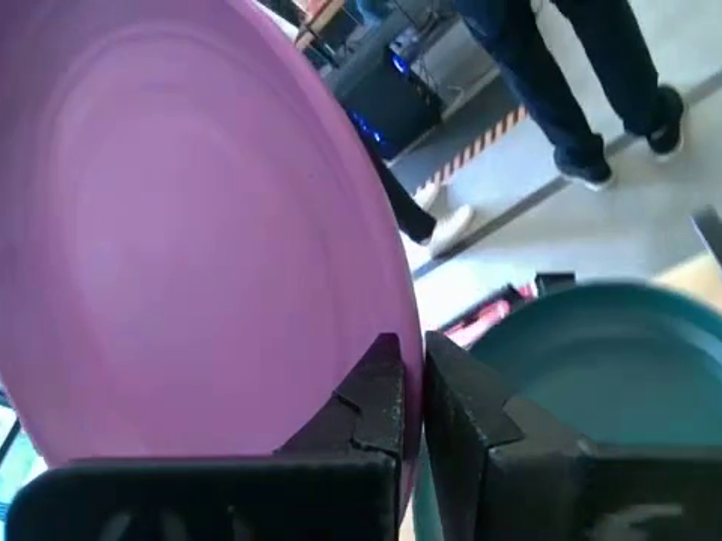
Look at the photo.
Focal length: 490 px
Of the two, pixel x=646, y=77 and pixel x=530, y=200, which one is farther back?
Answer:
pixel x=530, y=200
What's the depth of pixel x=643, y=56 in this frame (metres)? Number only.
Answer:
1.31
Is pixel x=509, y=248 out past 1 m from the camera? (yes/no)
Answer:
Yes
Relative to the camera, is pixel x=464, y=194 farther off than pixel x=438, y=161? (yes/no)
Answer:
No
